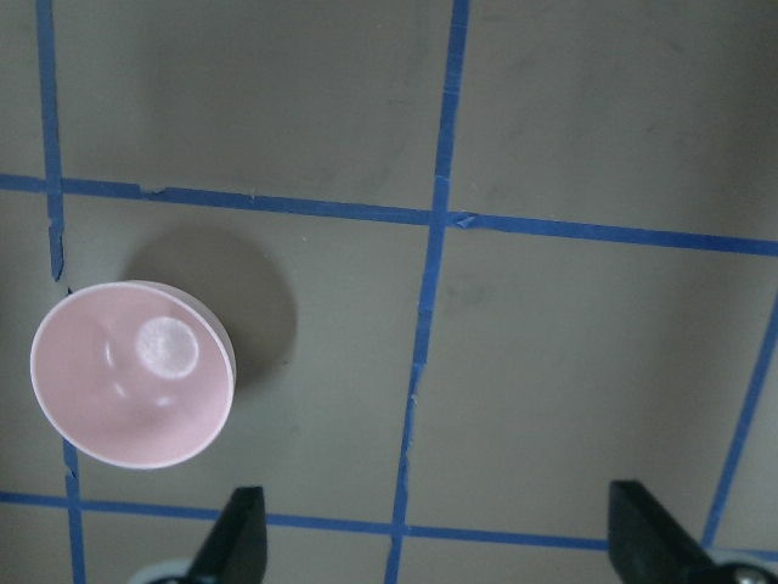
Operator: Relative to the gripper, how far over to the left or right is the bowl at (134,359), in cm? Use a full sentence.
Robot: The side-to-side move that centers the gripper on the bowl at (134,359) is 19.0 cm to the left.
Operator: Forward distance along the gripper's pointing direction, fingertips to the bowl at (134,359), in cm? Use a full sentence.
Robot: The gripper's remaining advance to be level with the bowl at (134,359) is 22.3 cm.
